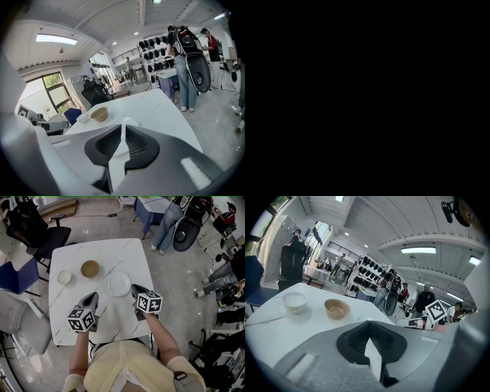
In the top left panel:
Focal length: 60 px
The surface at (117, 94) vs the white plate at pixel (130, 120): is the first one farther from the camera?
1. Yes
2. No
1
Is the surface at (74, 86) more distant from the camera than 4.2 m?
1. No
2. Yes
1
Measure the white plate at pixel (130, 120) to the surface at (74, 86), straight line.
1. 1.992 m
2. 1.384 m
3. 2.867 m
3
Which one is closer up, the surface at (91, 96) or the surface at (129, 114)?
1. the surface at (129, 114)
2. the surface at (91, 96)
1
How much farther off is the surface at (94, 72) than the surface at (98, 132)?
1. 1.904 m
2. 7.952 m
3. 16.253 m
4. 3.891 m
4
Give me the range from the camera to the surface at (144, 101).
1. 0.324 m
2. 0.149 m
1
